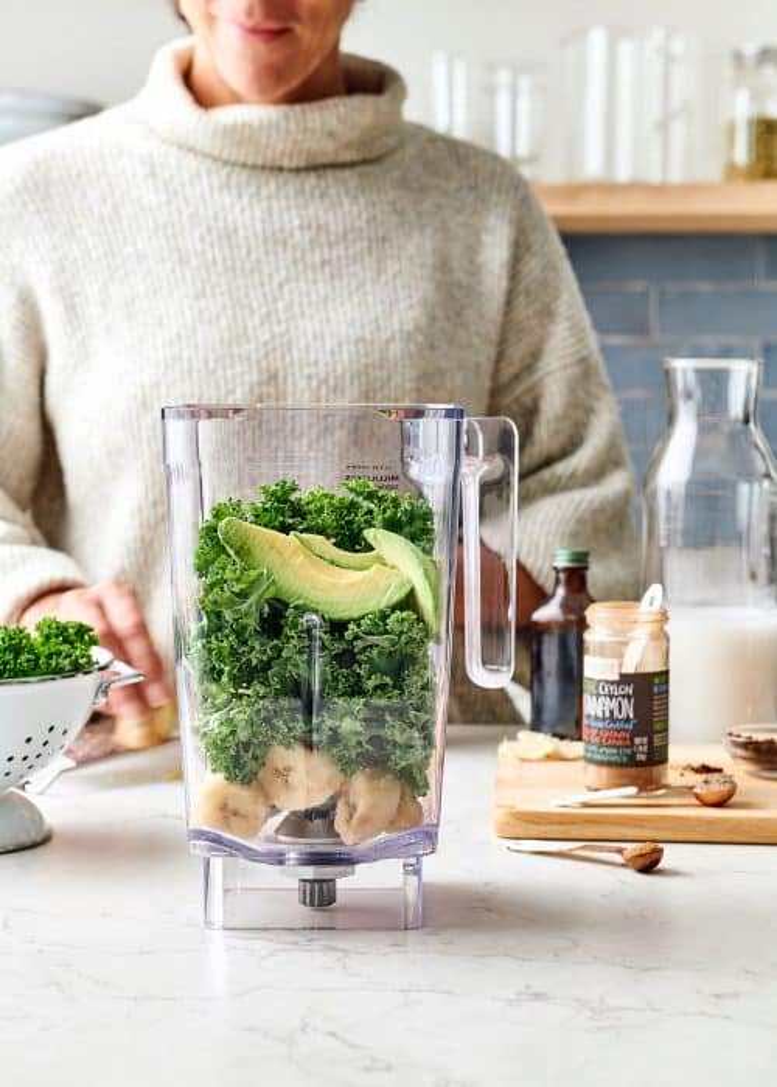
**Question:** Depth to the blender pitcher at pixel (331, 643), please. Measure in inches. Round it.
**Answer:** Around 43 in.

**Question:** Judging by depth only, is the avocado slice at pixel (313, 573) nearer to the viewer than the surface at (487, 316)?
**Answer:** Yep.

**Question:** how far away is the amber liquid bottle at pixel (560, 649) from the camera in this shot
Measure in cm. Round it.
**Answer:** Around 156 cm.

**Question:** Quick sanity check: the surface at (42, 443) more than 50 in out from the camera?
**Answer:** Yep.

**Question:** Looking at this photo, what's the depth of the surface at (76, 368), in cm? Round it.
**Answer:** Around 185 cm.

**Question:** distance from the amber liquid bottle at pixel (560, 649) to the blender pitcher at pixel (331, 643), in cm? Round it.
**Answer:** Around 48 cm.

